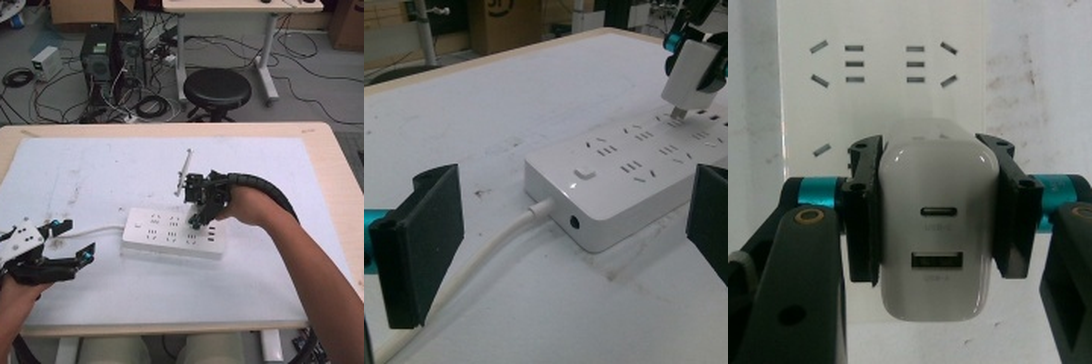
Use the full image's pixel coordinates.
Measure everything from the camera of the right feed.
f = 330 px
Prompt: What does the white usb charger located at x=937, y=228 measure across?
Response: roughly 31 millimeters

